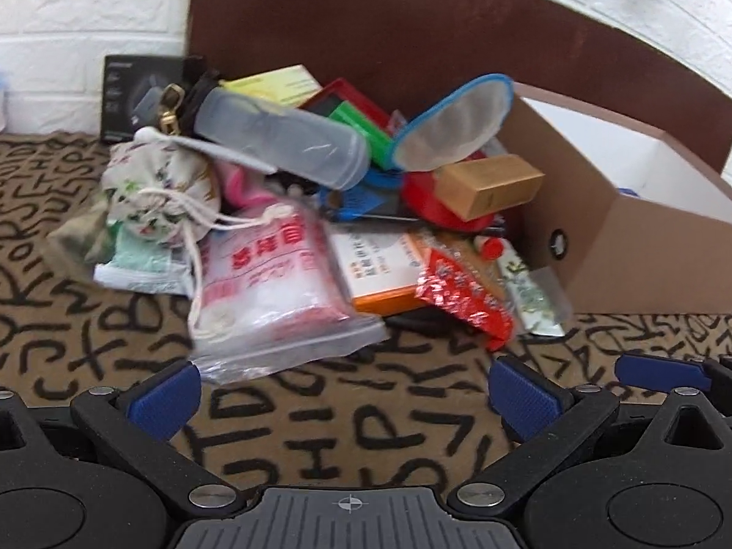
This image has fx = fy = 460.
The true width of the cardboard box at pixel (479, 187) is 37mm.
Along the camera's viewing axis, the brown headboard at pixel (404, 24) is 451mm out.
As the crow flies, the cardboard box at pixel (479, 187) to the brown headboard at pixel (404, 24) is 280mm.
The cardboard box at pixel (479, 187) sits 267mm from the camera.
